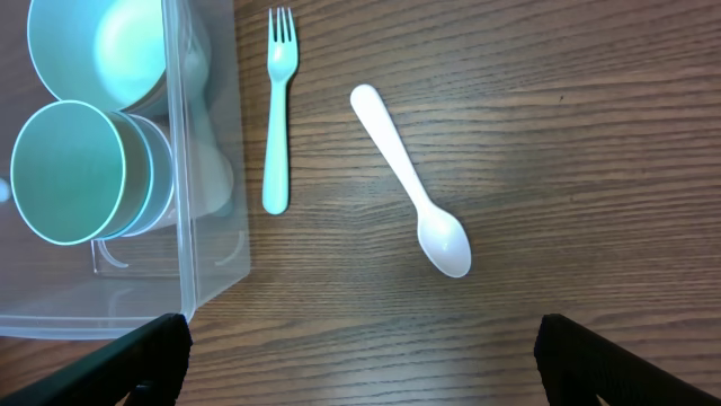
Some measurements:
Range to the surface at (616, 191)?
9.9 inches
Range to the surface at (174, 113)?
8.2 inches
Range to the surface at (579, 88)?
10.0 inches
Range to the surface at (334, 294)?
11.6 inches
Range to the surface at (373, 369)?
11.5 inches
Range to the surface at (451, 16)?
10.6 inches
